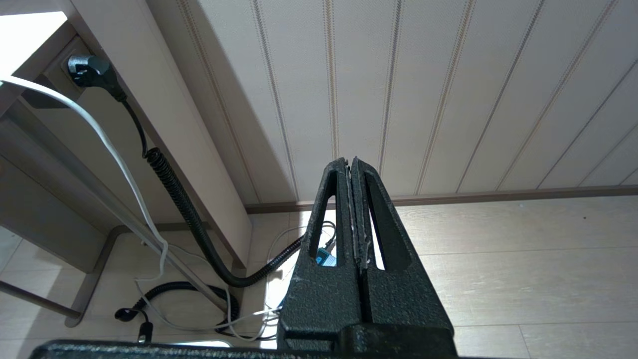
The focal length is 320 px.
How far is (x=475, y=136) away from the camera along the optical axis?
755 millimetres

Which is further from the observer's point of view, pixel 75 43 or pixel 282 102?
pixel 282 102

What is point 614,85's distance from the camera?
2.015 feet

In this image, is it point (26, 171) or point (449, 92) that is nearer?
point (449, 92)

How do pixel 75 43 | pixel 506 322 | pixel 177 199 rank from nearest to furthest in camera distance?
pixel 75 43
pixel 177 199
pixel 506 322

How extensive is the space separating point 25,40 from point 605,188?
128.3 cm

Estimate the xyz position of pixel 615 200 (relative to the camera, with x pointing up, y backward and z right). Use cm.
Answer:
(-5.8, -94.6, 89.2)

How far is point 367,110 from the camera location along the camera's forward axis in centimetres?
71.6

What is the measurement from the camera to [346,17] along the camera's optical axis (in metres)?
0.55

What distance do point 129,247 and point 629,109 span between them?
1374 millimetres

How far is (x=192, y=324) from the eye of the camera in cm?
87.5

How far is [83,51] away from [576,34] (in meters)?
0.75

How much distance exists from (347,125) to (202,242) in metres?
0.41

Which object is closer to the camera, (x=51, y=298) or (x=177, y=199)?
(x=177, y=199)

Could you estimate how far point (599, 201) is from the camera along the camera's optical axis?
94.9 cm

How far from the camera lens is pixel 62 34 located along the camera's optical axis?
1.145ft

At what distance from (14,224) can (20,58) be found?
68.7 cm

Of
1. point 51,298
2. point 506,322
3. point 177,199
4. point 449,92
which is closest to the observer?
point 177,199

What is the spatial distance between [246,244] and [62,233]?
0.52 m

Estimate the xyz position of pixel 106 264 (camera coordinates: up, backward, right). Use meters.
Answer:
(-0.266, -1.003, -0.678)

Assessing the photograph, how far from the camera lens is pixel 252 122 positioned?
766 mm

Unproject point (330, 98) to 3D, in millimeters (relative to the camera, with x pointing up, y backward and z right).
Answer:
(179, -696, 23)

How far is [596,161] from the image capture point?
0.80 meters
